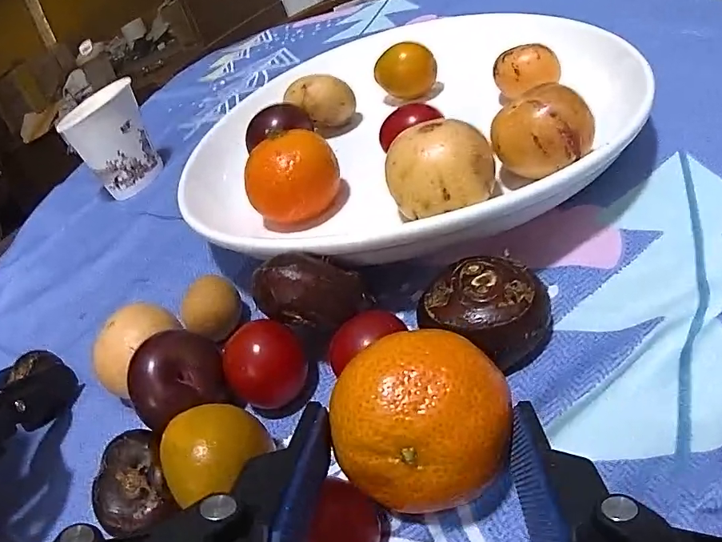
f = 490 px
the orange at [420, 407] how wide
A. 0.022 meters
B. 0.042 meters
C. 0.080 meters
B.
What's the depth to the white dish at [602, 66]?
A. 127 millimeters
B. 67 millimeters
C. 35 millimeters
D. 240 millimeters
D.
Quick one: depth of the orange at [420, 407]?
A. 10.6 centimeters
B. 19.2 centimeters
A.
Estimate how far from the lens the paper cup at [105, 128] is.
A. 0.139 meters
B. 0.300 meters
B.
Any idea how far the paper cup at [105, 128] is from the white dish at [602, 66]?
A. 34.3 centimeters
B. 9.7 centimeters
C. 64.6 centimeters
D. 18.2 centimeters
A.
